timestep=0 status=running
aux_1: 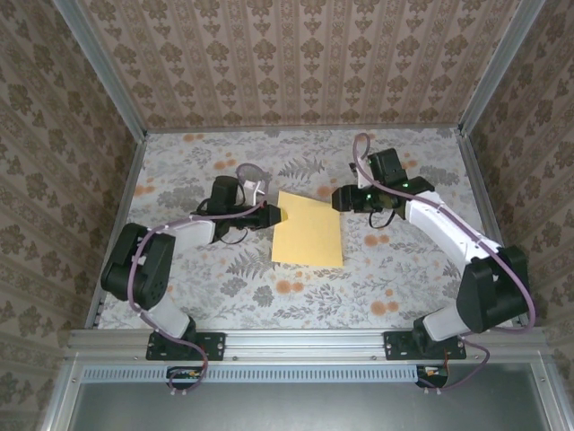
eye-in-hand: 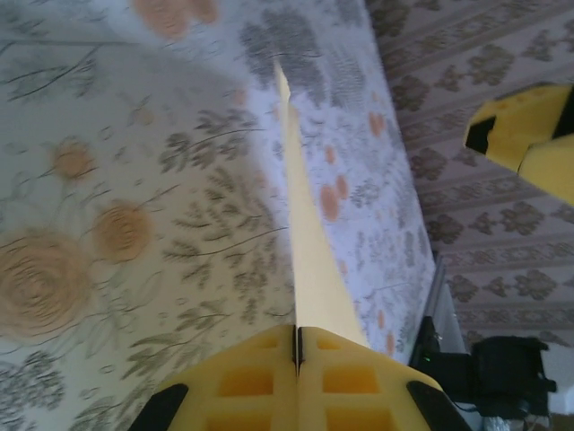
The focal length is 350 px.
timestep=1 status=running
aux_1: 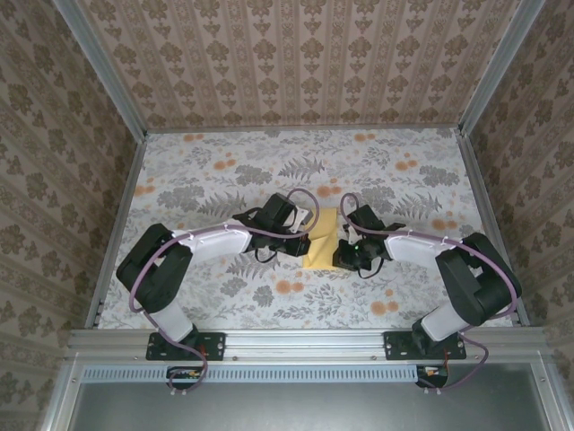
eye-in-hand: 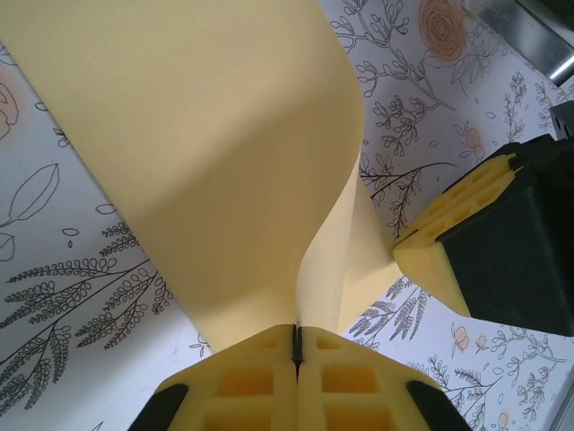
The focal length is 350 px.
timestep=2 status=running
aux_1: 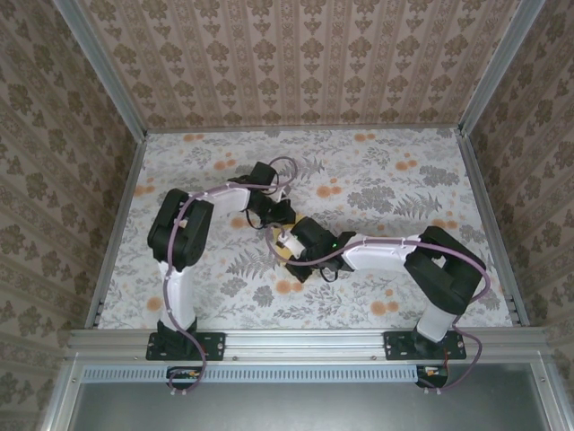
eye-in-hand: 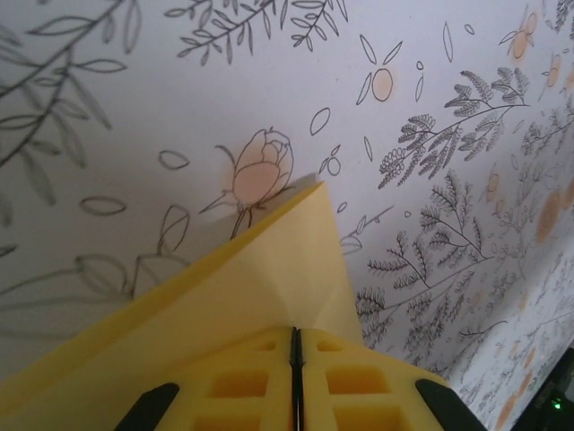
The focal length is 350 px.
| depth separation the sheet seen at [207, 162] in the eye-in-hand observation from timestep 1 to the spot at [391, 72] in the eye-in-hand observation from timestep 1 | 4.6 centimeters |
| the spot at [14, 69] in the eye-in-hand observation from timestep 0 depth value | 14.1 centimeters |
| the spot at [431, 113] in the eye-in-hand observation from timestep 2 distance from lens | 12.1 centimeters |
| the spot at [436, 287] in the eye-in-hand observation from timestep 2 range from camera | 16.0 centimeters |
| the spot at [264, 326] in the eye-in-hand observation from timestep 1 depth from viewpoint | 14.2 centimeters |
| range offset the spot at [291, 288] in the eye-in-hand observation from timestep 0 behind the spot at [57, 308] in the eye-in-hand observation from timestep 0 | 13.6 centimeters |
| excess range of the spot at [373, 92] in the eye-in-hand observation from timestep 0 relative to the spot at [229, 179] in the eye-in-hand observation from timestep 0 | 30.7 centimeters |
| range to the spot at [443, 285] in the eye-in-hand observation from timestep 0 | 69.5 centimeters |
